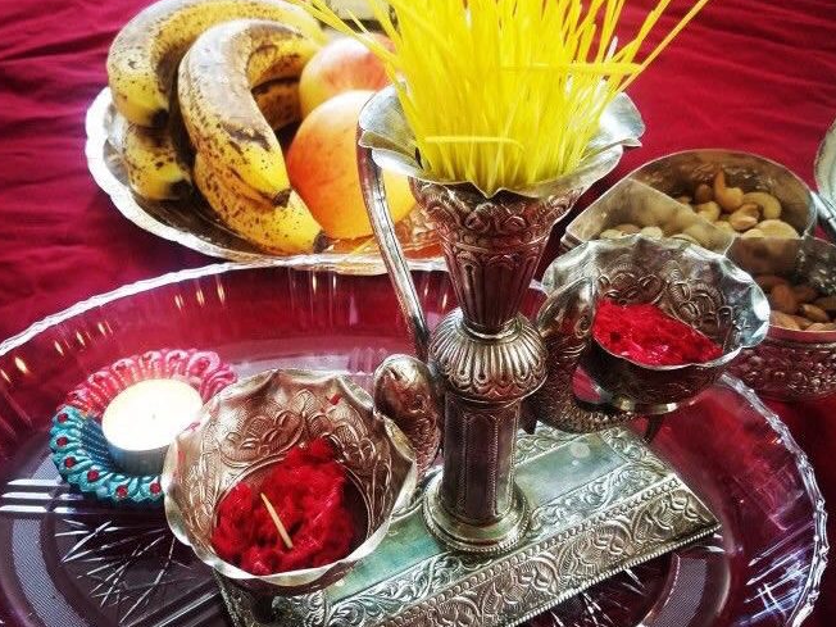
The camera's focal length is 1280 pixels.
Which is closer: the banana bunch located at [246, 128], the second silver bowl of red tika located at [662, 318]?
the second silver bowl of red tika

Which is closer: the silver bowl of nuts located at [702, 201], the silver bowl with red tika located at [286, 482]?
the silver bowl with red tika

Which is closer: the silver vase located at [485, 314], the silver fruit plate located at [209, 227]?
the silver vase

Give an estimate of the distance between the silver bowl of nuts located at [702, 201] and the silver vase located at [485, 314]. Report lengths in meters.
roughly 0.259 m

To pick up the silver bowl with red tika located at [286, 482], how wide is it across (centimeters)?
roughly 8.5 cm

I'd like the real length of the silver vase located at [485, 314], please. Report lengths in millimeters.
roughly 172 mm

